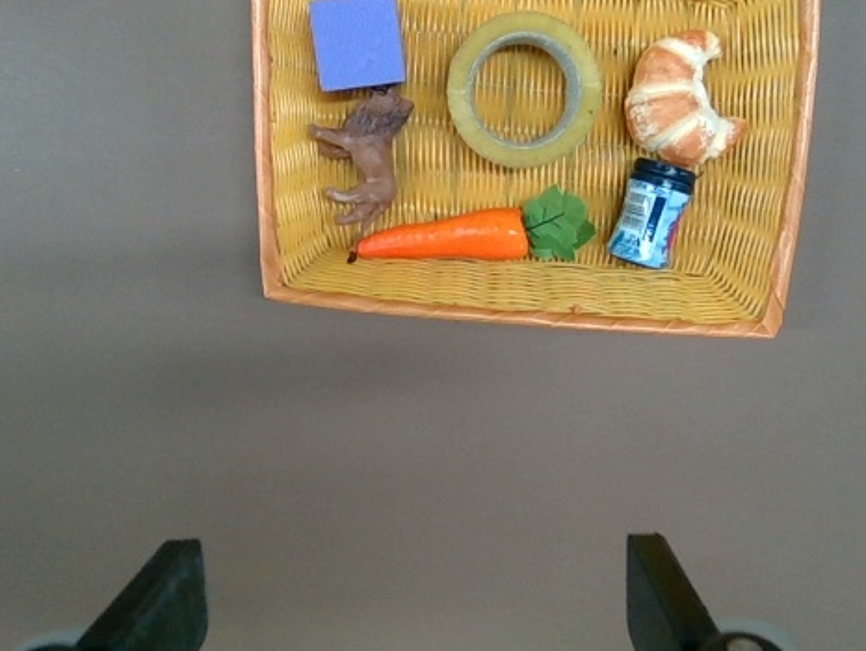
- Move the jaws to point at the tape seen at (537, 30): how far each way in centimetres?
= 6.6 to the right / 20.0 up
- what in-plane offset gets the end effector aligned with the small can seen at (660, 188) in the wrist cam view
I need it in centimetres.
= 16.1 to the right / 8.8 up
- What is the projected distance from the fingertips to the small can seen at (660, 188) along the approach direction in centimetres? Just the number.
= 38.5
- Looking down the gripper's axis, how far ahead of the tips is the tape seen at (537, 30) in centimetres? Just the number.
= 37.3
